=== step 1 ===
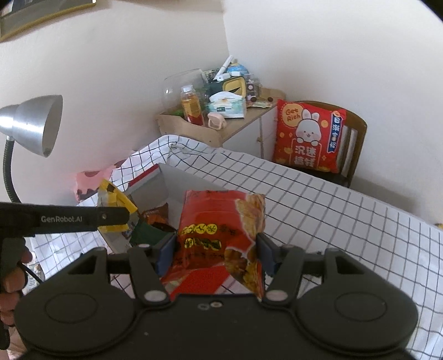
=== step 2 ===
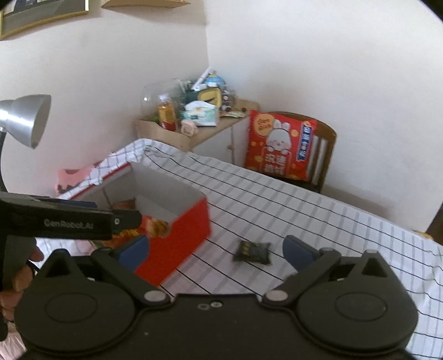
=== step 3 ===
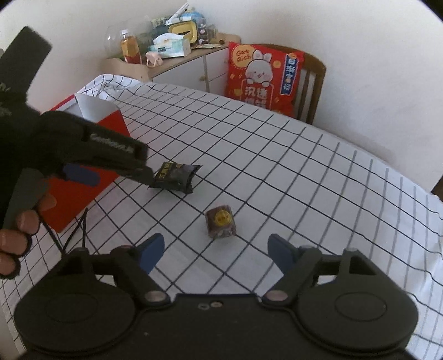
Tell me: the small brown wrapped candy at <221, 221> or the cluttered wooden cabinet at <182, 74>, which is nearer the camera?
The small brown wrapped candy
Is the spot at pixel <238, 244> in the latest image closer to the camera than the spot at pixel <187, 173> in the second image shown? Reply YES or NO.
YES
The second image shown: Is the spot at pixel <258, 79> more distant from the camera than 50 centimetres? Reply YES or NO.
YES
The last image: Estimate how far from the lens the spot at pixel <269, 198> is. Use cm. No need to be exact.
28 centimetres
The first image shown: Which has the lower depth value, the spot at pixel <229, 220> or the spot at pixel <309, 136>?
The spot at pixel <229, 220>
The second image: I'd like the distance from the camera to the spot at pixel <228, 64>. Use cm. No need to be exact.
107 centimetres
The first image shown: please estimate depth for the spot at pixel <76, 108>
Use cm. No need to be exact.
56 centimetres
